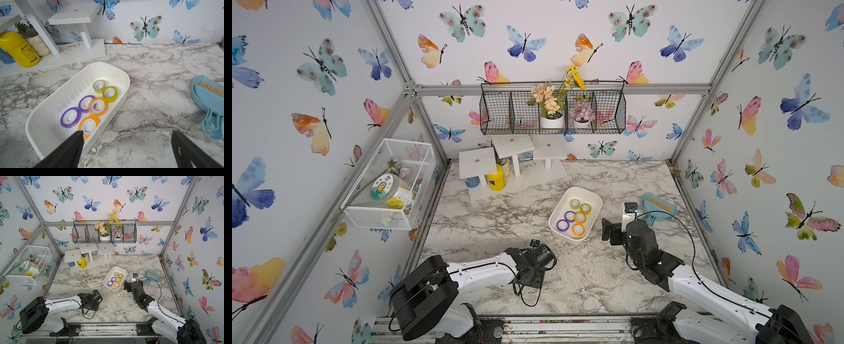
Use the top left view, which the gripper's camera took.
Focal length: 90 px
The gap from the gripper tips to the white storage box near (71, 86) is around 24.8 centimeters.
The off-center distance of the brush near (222, 105) from the gripper centerline is 25.1 centimeters right.
